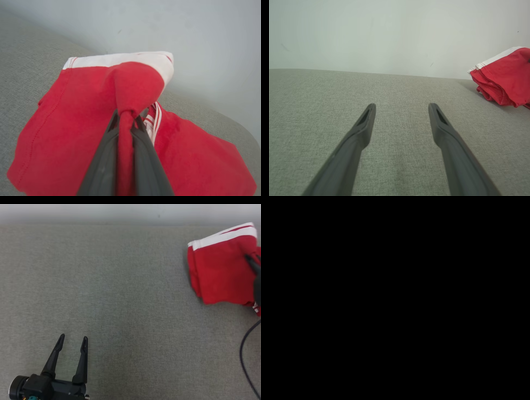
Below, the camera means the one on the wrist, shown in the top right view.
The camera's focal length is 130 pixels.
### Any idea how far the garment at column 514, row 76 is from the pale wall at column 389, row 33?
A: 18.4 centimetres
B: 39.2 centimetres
B

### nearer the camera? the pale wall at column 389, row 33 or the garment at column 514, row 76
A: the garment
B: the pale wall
A

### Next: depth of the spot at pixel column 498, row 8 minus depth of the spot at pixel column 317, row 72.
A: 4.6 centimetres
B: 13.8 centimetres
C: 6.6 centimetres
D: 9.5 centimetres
B

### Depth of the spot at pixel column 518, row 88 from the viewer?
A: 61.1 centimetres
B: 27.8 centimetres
B

